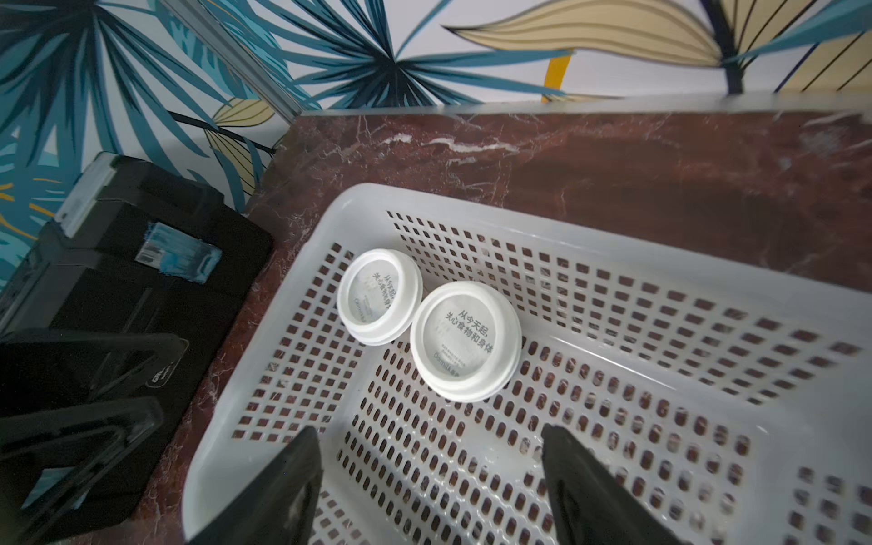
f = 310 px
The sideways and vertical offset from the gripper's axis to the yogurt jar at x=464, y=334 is 22 millimeters to the right and 34 millimeters down.
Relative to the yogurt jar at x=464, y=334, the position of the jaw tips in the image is lower.
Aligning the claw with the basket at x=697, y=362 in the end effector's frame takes 150 millimeters to the right and 33 millimeters down.
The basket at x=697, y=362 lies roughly 168 millimeters from the fingertips.
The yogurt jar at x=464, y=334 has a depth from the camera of 195 millimeters.
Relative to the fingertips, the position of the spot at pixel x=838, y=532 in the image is lower.
